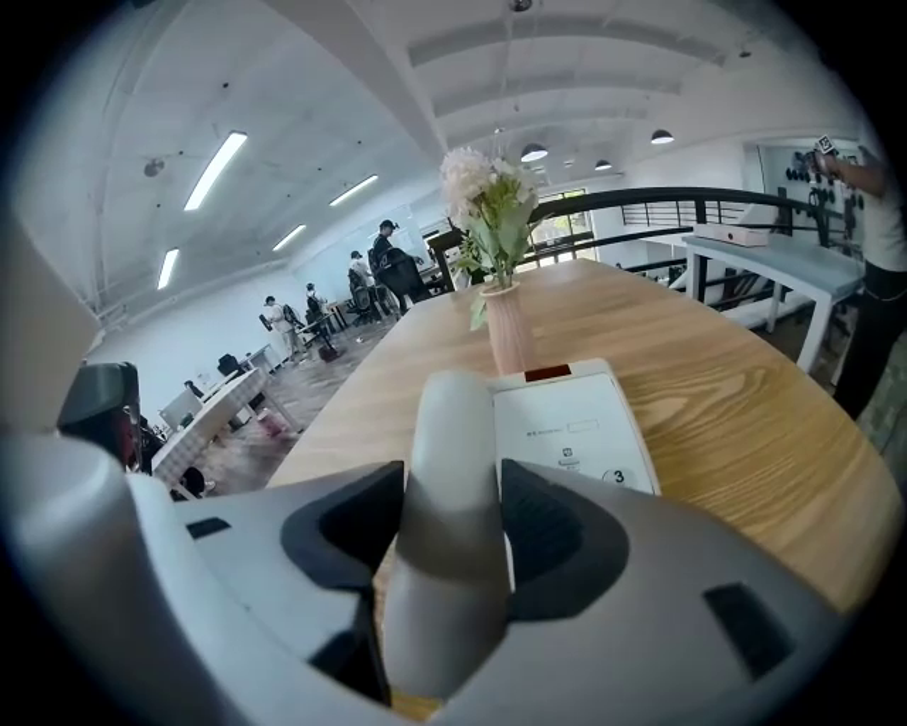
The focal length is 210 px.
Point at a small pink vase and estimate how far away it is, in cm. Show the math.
Pixel: (508, 326)
Edges: (489, 333), (527, 325)
Size in pixels = √((527 − 489)² + (333 − 325)²) = 39 px
Real size ≈ 4.6 cm
Distance = focal length × real size / size in pixels = 210 × 4.6 / 39 = 24.8 cm
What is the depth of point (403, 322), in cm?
78.0
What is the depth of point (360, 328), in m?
4.865
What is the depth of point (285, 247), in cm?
452.1
